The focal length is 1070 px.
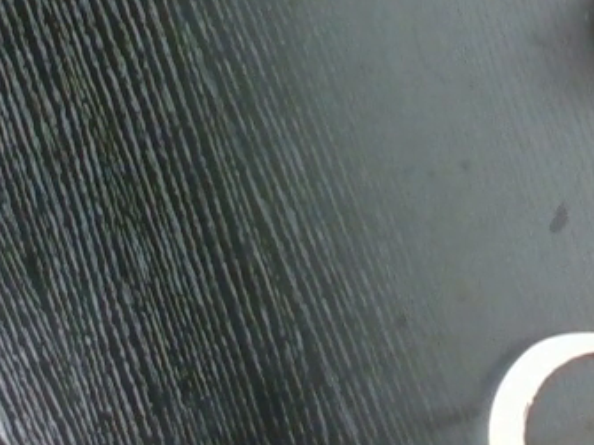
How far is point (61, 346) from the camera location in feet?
1.433

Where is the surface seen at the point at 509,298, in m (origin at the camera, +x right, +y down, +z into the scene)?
(0.096, 0.034, 0.491)

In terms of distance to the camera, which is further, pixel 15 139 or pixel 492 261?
pixel 492 261

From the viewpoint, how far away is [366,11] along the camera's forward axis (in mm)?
478

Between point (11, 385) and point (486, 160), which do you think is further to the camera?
point (486, 160)

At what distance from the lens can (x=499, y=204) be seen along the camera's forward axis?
0.492 m

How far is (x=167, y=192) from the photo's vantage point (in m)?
0.451

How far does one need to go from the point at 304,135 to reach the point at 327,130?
0.011m

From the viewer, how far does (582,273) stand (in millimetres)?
501

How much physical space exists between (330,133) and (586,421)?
176 millimetres

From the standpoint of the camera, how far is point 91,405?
43.9 cm

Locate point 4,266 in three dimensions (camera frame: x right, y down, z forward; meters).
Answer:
(-0.119, 0.018, 0.432)

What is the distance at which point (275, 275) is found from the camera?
18.19 inches

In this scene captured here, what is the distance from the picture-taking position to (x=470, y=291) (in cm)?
48.6

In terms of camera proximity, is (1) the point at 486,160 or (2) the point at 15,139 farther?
(1) the point at 486,160

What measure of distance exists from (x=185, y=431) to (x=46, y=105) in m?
0.148

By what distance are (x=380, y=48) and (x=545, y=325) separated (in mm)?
146

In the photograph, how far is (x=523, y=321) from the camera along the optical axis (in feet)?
1.617

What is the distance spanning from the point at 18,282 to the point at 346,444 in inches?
6.16

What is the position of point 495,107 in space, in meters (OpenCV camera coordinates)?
(0.090, -0.053, 0.493)
